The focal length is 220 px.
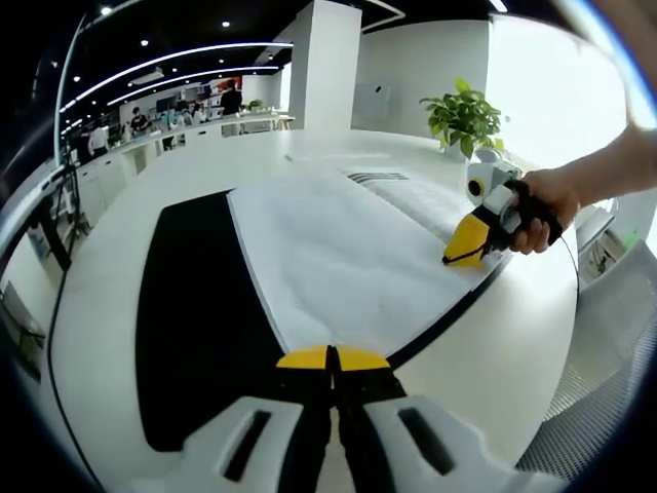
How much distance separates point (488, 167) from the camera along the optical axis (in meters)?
0.20

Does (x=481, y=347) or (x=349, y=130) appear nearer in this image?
(x=481, y=347)

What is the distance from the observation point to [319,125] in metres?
2.62

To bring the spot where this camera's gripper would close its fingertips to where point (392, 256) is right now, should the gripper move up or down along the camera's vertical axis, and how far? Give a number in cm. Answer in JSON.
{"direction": "up", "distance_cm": 5.0}

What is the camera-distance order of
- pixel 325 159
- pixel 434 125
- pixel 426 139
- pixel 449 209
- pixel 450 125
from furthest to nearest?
pixel 426 139
pixel 434 125
pixel 450 125
pixel 325 159
pixel 449 209

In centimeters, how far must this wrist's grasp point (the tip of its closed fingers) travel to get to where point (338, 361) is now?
2.4

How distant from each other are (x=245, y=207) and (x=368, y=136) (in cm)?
86.1

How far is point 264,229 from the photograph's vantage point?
22.1cm

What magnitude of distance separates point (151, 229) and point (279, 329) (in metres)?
0.23

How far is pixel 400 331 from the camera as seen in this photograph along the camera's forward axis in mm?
133

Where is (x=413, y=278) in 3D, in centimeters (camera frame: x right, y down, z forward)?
(6.8, 2.7, 17.1)

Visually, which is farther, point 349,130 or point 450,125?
point 349,130

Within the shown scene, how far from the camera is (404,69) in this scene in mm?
2176

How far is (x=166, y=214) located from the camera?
245mm

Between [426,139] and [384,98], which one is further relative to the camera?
[384,98]

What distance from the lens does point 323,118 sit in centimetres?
257.6

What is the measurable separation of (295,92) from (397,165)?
2831mm

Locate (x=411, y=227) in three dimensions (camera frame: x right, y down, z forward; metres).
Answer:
(0.089, -0.022, 0.230)

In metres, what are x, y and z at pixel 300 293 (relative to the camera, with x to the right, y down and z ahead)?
(-0.023, 0.034, 0.156)

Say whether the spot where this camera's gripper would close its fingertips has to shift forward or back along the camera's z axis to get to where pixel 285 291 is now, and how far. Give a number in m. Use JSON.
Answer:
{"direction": "forward", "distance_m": 0.041}

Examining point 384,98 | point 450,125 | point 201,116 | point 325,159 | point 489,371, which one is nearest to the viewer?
point 489,371

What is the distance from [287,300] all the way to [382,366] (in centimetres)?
8.7

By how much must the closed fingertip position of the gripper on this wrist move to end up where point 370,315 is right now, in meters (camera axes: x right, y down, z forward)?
(0.023, -0.011, 0.027)

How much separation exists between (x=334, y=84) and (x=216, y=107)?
2971mm

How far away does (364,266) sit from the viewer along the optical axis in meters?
0.18

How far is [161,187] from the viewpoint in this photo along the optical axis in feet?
1.09

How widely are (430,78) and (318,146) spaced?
8.782 ft
